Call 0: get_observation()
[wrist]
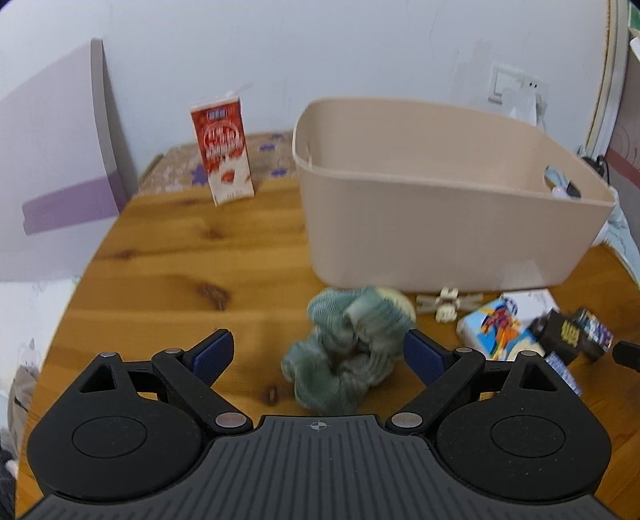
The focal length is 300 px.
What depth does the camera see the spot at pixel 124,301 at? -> 25.3 centimetres
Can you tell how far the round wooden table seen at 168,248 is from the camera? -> 30.8 centimetres
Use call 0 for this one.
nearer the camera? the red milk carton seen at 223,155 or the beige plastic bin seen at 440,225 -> the beige plastic bin
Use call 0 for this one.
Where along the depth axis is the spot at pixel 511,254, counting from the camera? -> 19.5 centimetres
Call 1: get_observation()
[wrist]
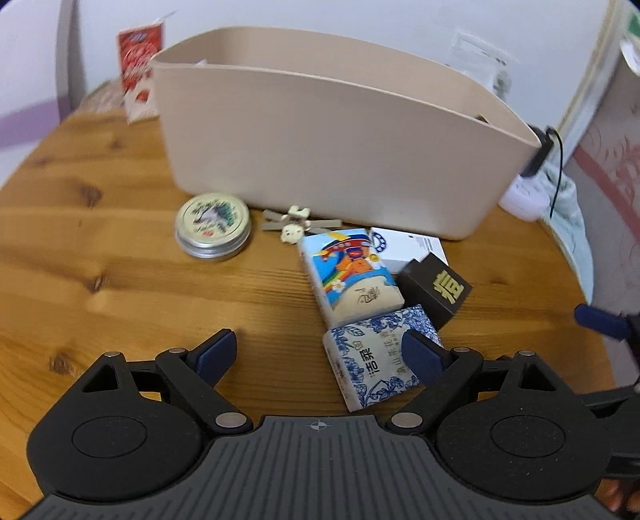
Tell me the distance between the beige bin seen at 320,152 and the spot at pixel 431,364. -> 13.4 centimetres
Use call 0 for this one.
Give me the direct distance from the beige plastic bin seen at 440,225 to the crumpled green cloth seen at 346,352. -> 10.1 centimetres
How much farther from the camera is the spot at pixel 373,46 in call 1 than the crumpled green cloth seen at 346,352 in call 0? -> 8.7 centimetres
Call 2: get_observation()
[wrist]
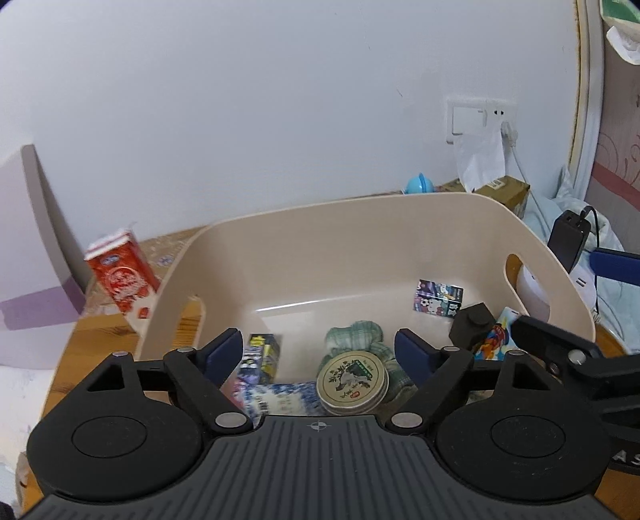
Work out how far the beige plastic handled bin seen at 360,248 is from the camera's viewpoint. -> 29.8 centimetres
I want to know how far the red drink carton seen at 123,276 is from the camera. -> 27.3 centimetres
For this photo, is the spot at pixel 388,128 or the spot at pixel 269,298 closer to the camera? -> the spot at pixel 269,298
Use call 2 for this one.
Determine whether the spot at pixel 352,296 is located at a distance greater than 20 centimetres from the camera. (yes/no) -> yes
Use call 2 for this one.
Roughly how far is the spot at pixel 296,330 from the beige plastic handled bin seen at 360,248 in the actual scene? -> 10.9 centimetres
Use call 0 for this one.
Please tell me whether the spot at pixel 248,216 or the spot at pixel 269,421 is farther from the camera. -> the spot at pixel 248,216
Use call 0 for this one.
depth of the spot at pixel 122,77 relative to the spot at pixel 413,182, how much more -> 25.4 centimetres
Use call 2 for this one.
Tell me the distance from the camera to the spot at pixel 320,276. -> 31.7 centimetres
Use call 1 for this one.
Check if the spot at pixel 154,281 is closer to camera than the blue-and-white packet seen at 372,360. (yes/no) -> no
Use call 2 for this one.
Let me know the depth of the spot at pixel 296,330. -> 30.9 centimetres
